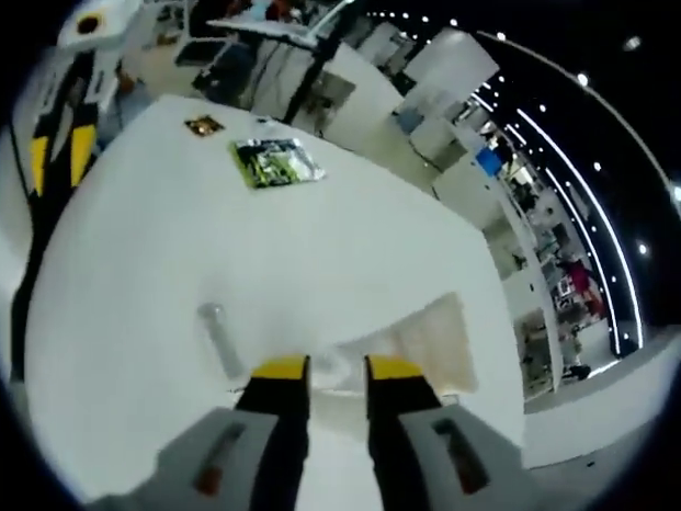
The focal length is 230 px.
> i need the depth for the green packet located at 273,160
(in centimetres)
35.7 centimetres
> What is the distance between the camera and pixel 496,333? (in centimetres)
53.2 centimetres
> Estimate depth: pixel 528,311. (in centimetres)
145.2 centimetres
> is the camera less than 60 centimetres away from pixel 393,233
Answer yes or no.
Yes
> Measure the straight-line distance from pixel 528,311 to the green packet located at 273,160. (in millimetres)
2157 millimetres
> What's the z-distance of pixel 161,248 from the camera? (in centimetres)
19.9 centimetres
